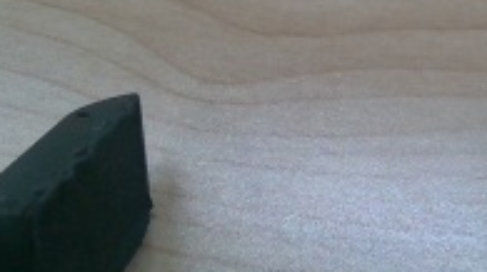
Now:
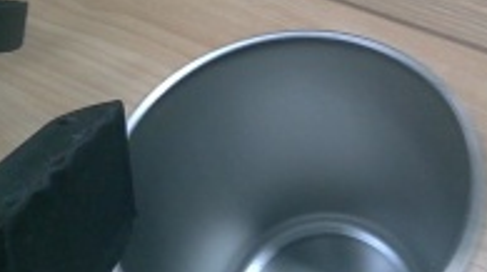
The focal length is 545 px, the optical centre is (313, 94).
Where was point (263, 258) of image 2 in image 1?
out of view
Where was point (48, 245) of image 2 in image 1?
on the gripper
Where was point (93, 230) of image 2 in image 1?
on the gripper
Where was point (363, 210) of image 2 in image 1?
out of view
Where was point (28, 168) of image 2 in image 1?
on the gripper
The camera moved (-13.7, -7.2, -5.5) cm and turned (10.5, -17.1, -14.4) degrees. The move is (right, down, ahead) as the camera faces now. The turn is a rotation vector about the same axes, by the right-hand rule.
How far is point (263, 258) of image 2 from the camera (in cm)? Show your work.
Match in image 1: out of view, so can't triangulate
Estimated depth ≈ 21.0 cm
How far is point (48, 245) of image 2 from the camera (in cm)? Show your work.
Match in image 1: it moves with the camera, so can't triangulate
Estimated depth ≈ 6.5 cm
